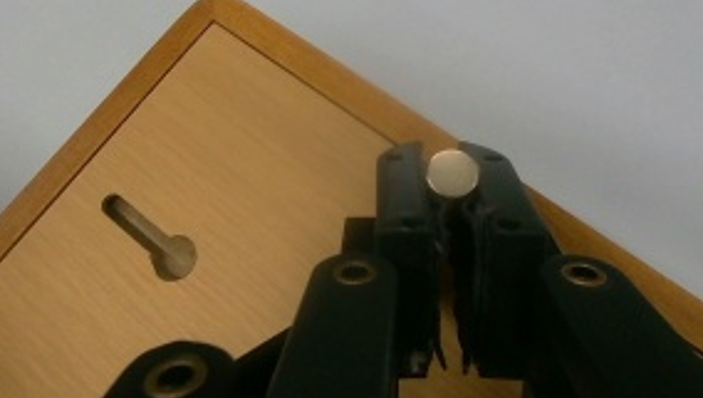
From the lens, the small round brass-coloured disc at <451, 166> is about 3.6 inches away.
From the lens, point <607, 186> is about 6.3 inches away.
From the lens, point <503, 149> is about 6.7 inches away.
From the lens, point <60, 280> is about 4.8 inches away.
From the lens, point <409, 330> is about 3.2 inches away.
